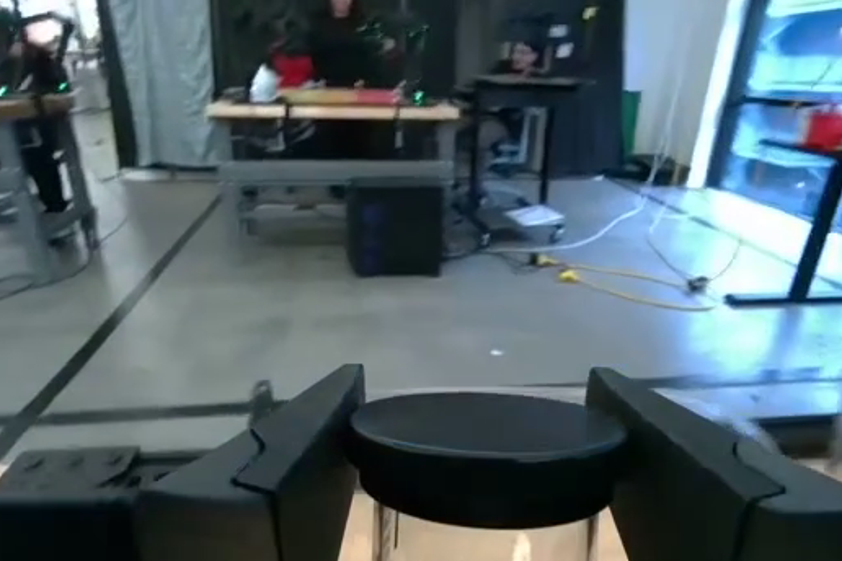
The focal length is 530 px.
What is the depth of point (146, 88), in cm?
452.9
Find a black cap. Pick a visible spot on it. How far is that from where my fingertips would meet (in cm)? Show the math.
Where the fingertips would meet: at (473, 389), depth ≈ 11.0 cm
Black cap: at (485, 442), depth ≈ 7.8 cm
Forward = object depth - fingertip depth = 7.8 - 11.0 = -3.2 cm
Right of the fingertips ≈ -0.1 cm
Down from the fingertips ≈ 0.2 cm
Distance = √(forward² + right² + down²) = √((-3.2)² + (-0.1)² + 0.2²) = 3.2 cm
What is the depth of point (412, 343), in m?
2.15
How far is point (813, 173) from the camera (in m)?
3.92
